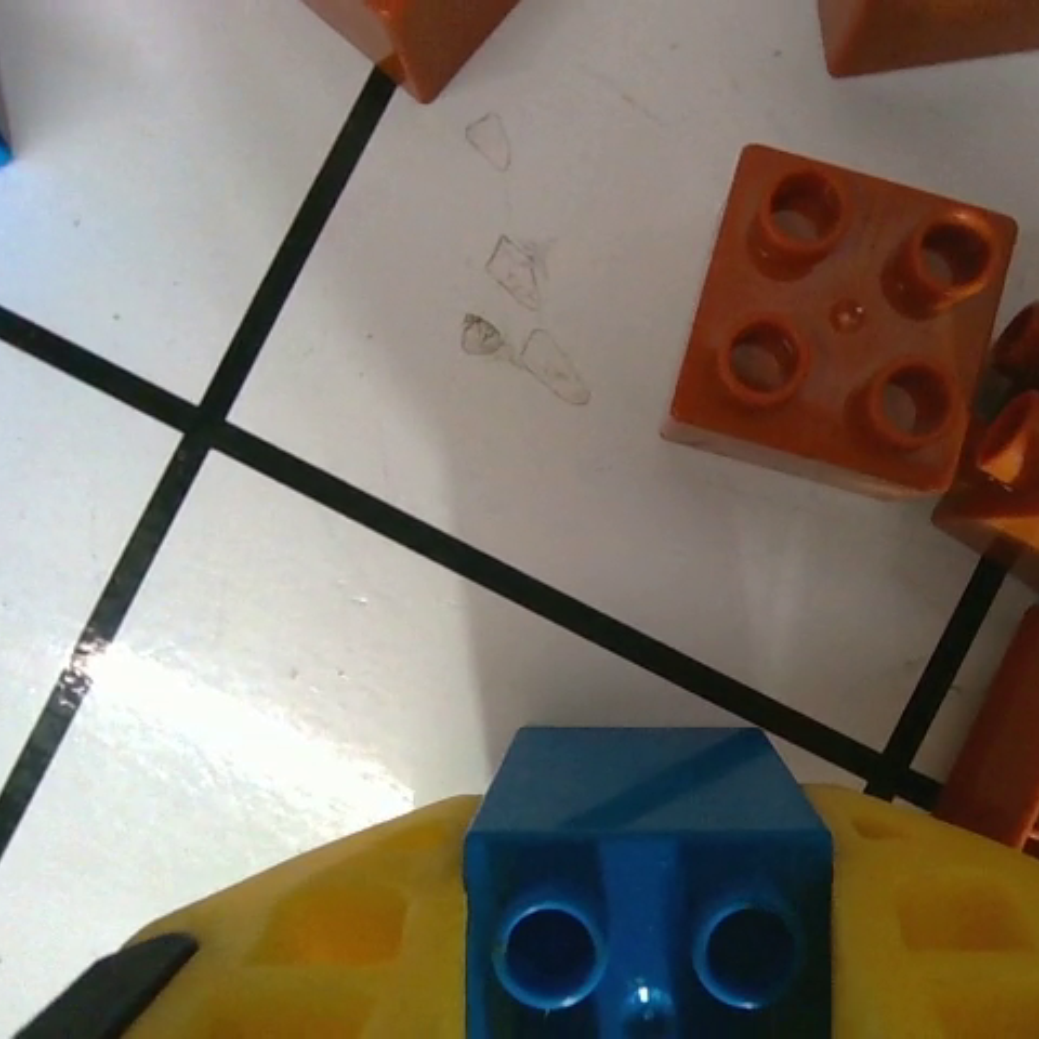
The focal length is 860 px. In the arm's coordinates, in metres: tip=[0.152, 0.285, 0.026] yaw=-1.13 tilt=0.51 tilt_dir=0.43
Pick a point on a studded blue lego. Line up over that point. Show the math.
Studded blue lego: at (650, 866)
Spot straight below the gripper: (641, 844)
Offset right in the picture ≈ 0.001 m
Offset up in the picture ≈ 0.006 m (measured in the arm's xy plane; from this camera angle, the point appears below the landing spot)
Picture right, in the arm's axes = (cos(yaw), sin(yaw)) = (cos(-1.13), sin(-1.13)) = (0.427, -0.904)
Picture up, in the arm's axes = (-sin(yaw), cos(yaw)) = (0.904, 0.427)
Move = offset right × picture right + offset up × picture up = 0.001 × (0.427, -0.904) + 0.006 × (0.904, 0.427) = (0.006, 0.002) m
New position = tip + move = (0.152, 0.285) + (0.006, 0.002) = (0.158, 0.287) m
Distance to move = √(0.006² + 0.002²) = 0.006 m
Lined up before the move (within 0.02 m)? 0.006 < 0.02, so yes
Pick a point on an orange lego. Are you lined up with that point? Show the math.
Orange lego: at (851, 293)
Spot straight below the gripper: (641, 844)
Offset right in the picture ≈ 0.023 m
Offset up in the picture ≈ 0.059 m
Picture right, in the arm's axes = (cos(yaw), sin(yaw)) = (cos(-1.13), sin(-1.13)) = (0.427, -0.904)
Picture up, in the arm's axes = (-sin(yaw), cos(yaw)) = (0.904, 0.427)
Move = offset right × picture right + offset up × picture up = 0.023 × (0.427, -0.904) + 0.059 × (0.904, 0.427) = (0.063, 0.004) m
New position = tip + move = (0.152, 0.285) + (0.063, 0.004) = (0.215, 0.289) m
Distance to move = √(0.063² + 0.004²) = 0.063 m
Lined up (within 0.02 m)? 0.063 ≥ 0.02, so no
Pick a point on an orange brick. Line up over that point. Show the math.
Orange brick: at (418, 42)
Spot straight below the gripper: (641, 844)
Offset right in the picture ≈ -0.024 m
Offset up in the picture ≈ 0.092 m
Picture right, in the arm's axes = (cos(yaw), sin(yaw)) = (cos(-1.13), sin(-1.13)) = (0.427, -0.904)
Picture up, in the arm's axes = (-sin(yaw), cos(yaw)) = (0.904, 0.427)
Move = offset right × picture right + offset up × picture up = -0.024 × (0.427, -0.904) + 0.092 × (0.904, 0.427) = (0.073, 0.061) m
New position = tip + move = (0.152, 0.285) + (0.073, 0.061) = (0.225, 0.346) m
Distance to move = √(0.073² + 0.061²) = 0.095 m
Lined up before the move (within 0.02 m)? 0.095 ≥ 0.02, so no
